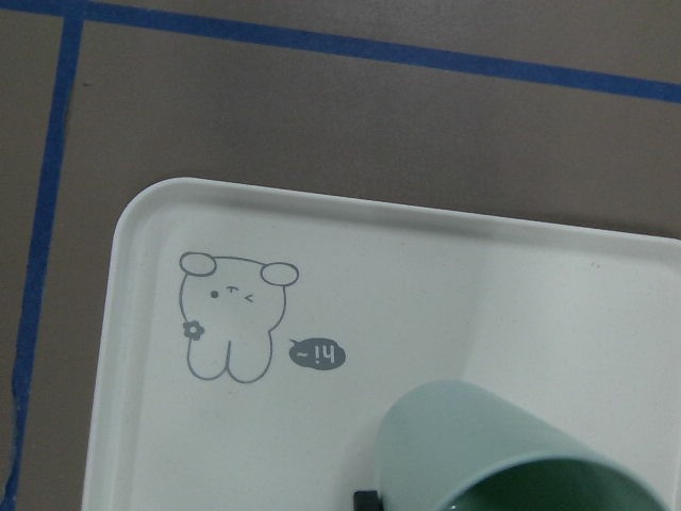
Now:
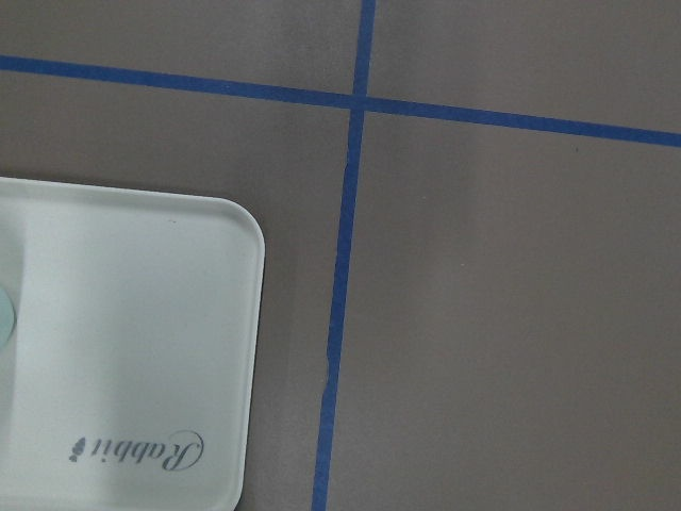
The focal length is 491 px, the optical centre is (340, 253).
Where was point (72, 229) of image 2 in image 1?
[469, 273]
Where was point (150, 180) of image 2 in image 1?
[565, 210]
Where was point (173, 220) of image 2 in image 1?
[597, 265]
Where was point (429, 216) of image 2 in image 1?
out of view
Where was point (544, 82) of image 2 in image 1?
out of view
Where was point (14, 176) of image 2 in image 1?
[392, 200]
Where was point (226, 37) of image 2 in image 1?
[662, 23]
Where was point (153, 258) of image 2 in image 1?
[570, 313]
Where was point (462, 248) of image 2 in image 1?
out of view
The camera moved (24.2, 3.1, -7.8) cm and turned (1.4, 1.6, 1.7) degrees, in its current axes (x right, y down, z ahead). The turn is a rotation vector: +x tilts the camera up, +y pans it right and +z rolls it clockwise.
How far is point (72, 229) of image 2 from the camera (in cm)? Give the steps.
Match in image 1: (469, 273)
Lens distortion: small
Corrected for the turn = (469, 273) rotated by (-1.4, -1.6, -1.7) degrees = (455, 281)
Shift in x = 455 - 72 = 383 px
Pixels from centre = 455 - 340 = 115 px
Depth = (focal length * move right - pixels from centre * move ahead) / shift = (491 * 24.2 - 115 * (-7.8)) / 383 = (11882.2 - (-897)) / 383 = 12779.2 / 383 = 33.4 cm
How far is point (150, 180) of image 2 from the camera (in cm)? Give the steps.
Match in image 1: (565, 210)
Lens distortion: small
Corrected for the turn = (565, 210) rotated by (-1.4, -1.6, -1.7) degrees = (547, 216)
Shift in x = 547 - 150 = 397 px
Pixels from centre = 547 - 340 = 207 px
Depth = (focal length * move right - pixels from centre * move ahead) / shift = (491 * 24.2 - 207 * (-7.8)) / 397 = (11882.2 - (-1614.6)) / 397 = 13496.8 / 397 = 34.0 cm
